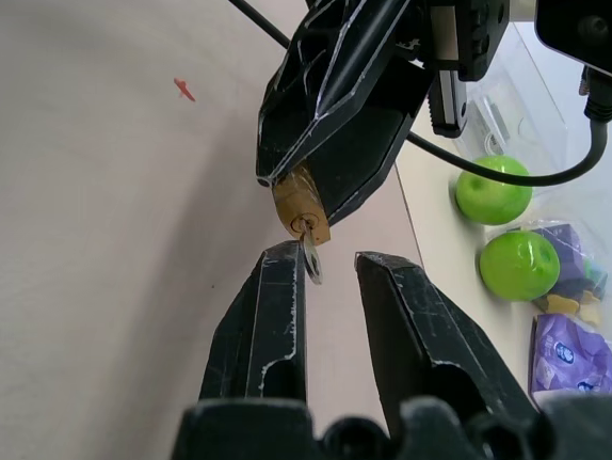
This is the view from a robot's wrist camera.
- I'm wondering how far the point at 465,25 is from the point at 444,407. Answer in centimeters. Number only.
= 11.7
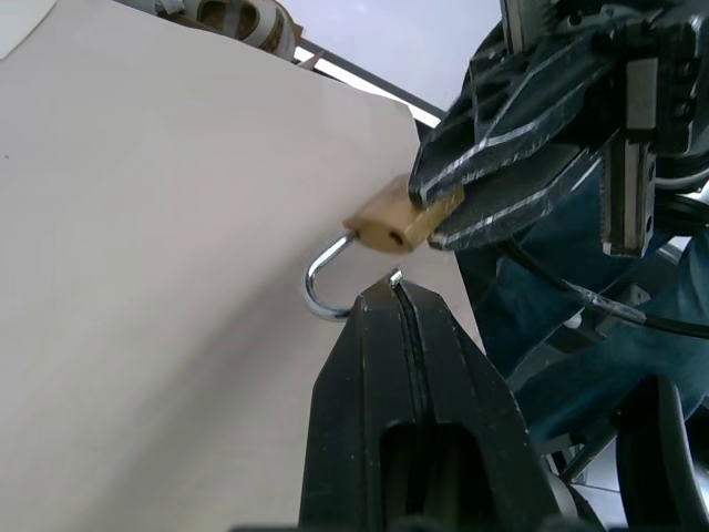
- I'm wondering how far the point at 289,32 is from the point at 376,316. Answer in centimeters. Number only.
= 100.4
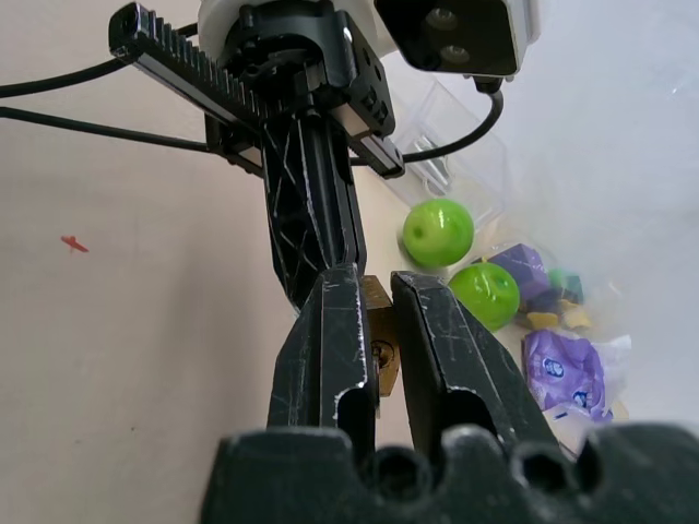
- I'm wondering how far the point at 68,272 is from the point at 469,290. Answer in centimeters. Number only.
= 35.3
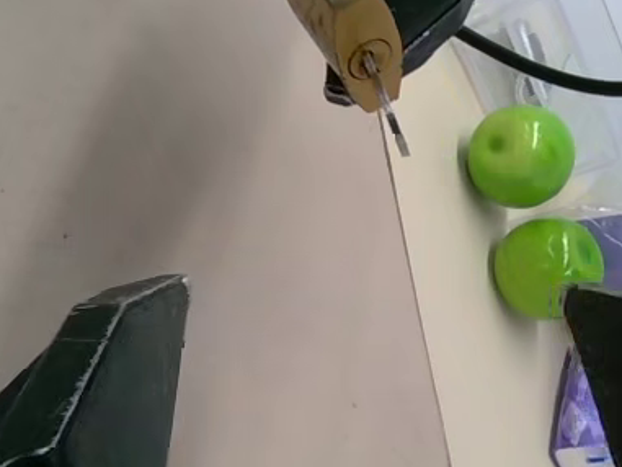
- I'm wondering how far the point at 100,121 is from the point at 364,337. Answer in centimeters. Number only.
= 16.3
